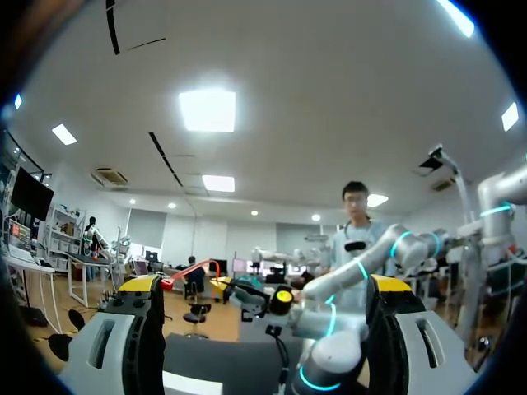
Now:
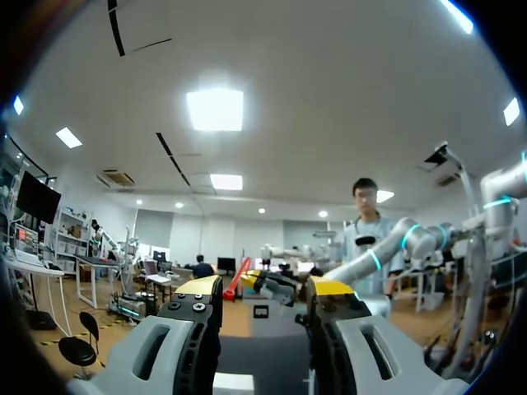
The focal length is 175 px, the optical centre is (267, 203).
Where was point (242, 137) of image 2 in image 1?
[235, 138]
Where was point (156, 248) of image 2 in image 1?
[149, 248]
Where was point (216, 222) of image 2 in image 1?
[208, 223]
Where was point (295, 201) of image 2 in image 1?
[287, 204]
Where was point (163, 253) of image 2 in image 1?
[155, 254]
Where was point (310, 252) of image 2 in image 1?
[301, 256]
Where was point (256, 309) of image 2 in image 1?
[244, 312]
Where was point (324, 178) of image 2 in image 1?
[317, 182]
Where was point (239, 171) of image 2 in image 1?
[231, 173]
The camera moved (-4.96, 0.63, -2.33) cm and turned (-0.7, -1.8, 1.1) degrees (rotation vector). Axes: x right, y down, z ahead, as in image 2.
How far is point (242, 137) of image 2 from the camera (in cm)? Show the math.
In image 1: (235, 138)
Lens distortion: small
Corrected for the turn = (235, 138) rotated by (0.7, 1.8, -1.1) degrees = (239, 136)
Disparity in x = 239 - 242 = -3 px, too small to triangulate
Estimated depth ≈ 215.9 cm
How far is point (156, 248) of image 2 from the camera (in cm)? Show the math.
In image 1: (149, 248)
Lens distortion: too large to triangulate
Estimated depth ≈ 496.4 cm
